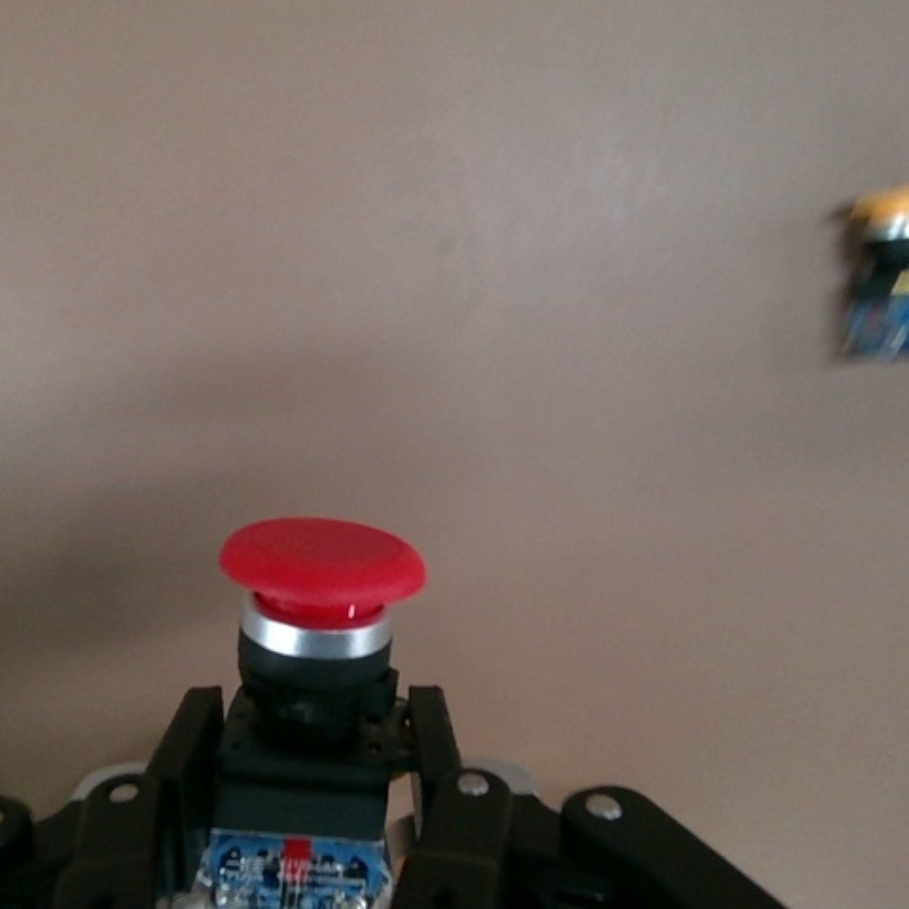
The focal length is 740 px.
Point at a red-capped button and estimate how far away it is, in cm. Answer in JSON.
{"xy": [326, 572], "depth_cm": 13.3}
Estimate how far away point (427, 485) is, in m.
0.399
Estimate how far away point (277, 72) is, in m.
0.353
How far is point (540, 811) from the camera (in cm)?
11.7
